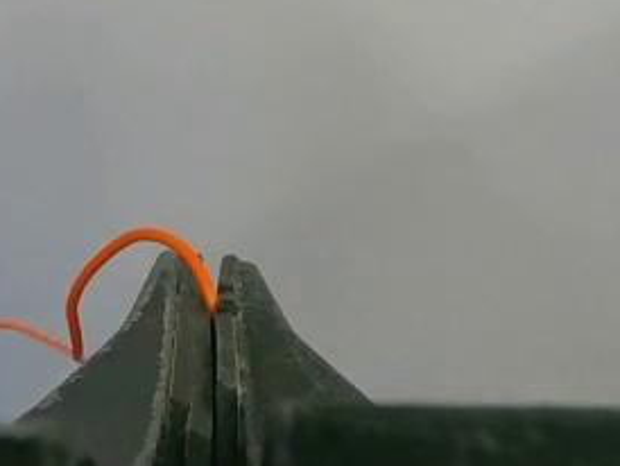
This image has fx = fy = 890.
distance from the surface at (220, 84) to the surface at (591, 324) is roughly 388 mm
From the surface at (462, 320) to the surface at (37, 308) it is 336 mm.
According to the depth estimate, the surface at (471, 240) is 680 mm from the camera.
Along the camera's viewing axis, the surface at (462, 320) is 734 mm out.
